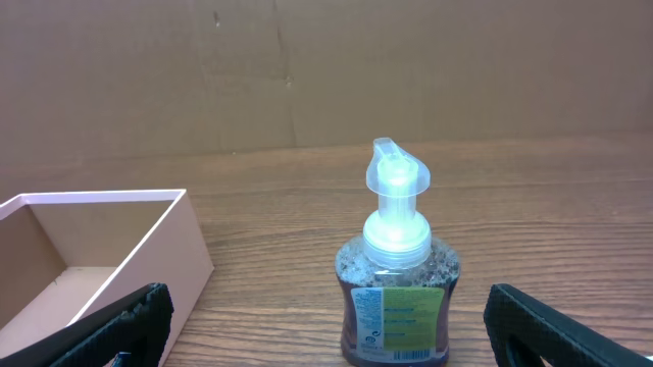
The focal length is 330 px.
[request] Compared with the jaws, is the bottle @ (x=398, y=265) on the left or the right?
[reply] right
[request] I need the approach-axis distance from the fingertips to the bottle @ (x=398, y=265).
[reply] 0.09m
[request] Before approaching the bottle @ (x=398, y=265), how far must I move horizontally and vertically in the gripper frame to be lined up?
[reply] 0.04m to the right, 0.06m down
